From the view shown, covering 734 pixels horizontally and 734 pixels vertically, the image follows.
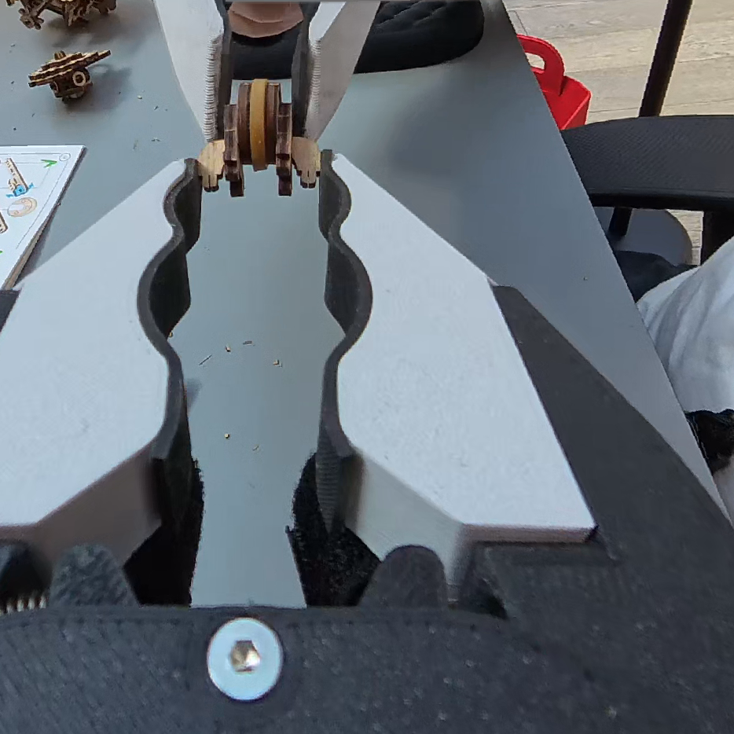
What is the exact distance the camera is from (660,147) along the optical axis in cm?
47.5

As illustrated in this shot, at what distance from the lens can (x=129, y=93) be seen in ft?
1.128

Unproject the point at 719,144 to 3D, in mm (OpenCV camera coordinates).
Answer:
(248, -168, 476)

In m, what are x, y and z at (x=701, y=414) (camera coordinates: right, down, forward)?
(0.128, 0.012, 0.288)

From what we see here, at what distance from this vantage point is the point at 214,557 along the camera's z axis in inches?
8.44

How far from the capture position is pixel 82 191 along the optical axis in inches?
11.80

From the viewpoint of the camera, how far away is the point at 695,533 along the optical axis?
7.4 cm

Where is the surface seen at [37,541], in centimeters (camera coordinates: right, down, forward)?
(-3.3, 1.7, 6.4)

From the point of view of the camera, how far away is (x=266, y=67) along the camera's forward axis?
12.78 inches

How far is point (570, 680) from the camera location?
59mm

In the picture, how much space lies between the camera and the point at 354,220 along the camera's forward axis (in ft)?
0.352

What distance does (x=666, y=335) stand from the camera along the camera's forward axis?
34.9 centimetres
